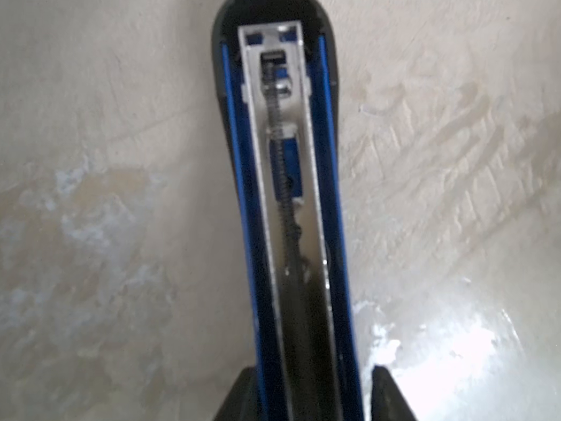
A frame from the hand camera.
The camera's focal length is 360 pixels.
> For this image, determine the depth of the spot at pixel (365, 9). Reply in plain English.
The camera is 101 mm from the spot at pixel (365, 9).
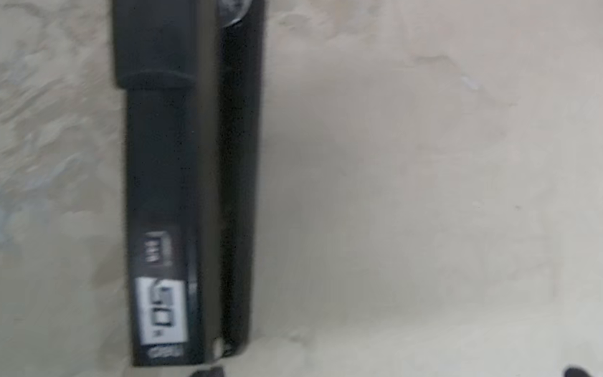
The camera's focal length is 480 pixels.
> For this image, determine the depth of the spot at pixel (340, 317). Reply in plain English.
The camera is 191 mm from the spot at pixel (340, 317).
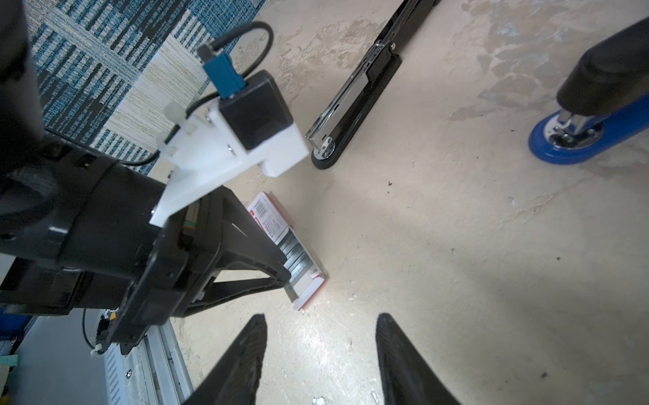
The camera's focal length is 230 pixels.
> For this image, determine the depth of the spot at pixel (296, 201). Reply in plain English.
The camera is 273 mm from the spot at pixel (296, 201).
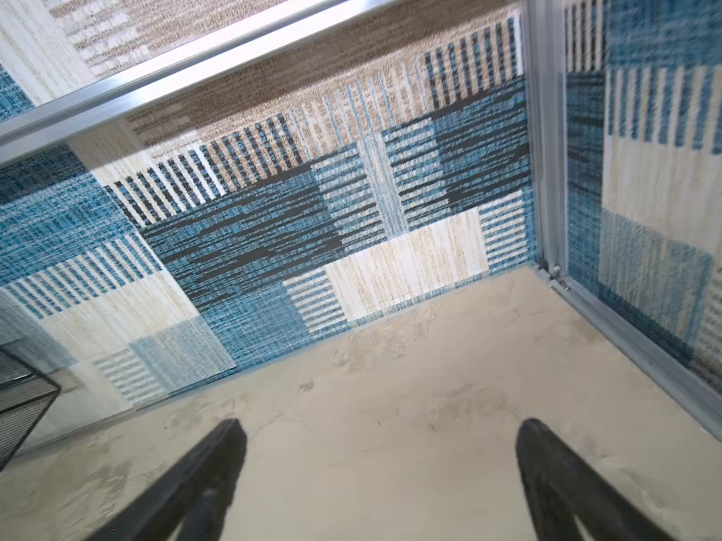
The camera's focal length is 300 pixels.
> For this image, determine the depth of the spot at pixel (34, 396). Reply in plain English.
The camera is 514 mm from the spot at pixel (34, 396).
